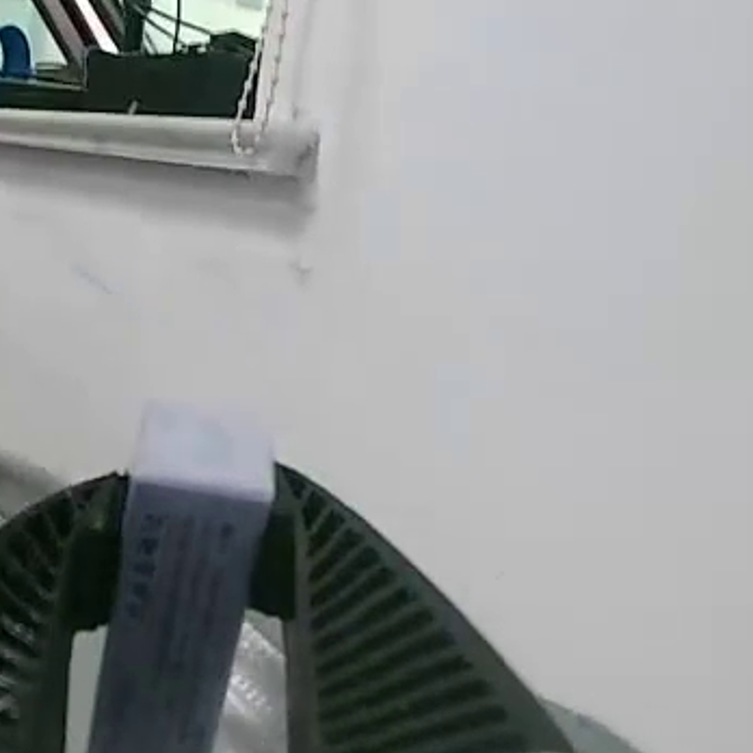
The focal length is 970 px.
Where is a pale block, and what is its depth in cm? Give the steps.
Pixel: (174, 598)
Opposite edges: (114, 607), (240, 628)
Apparent size = √((240 − 114)² + (628 − 607)²) = 128 px
Actual size ≈ 1.6 cm
Depth = focal length × actual size ÷ apparent size = 970 × 1.6 ÷ 128 = 12.1 cm
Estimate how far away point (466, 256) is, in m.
0.530
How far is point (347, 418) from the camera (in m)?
0.593
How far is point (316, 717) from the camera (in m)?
0.086
